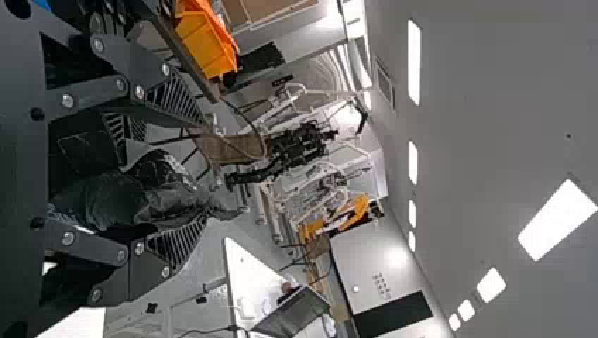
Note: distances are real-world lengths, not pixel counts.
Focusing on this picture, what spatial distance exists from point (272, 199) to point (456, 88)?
307.1 cm

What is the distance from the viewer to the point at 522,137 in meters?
2.631

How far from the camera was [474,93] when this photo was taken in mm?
3085

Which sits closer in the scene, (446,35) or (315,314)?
(315,314)

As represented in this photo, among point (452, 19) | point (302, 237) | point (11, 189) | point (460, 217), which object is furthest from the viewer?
point (302, 237)

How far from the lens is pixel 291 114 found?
4.497m

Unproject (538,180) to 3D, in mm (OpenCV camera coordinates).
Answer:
(2044, 118, 2650)

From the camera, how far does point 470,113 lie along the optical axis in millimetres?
3300

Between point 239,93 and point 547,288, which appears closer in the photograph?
point 547,288

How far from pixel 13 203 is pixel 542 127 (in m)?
3.006

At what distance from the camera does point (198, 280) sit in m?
2.201

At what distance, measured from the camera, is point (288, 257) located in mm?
4810

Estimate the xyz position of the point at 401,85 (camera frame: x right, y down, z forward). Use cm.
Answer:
(156.3, -132.5, 490.4)

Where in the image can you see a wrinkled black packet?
(147, 190)

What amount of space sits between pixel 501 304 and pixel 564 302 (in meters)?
1.665

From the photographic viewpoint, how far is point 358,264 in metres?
8.516

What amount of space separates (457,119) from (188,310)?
133.40 inches

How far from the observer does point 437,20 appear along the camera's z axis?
3199mm
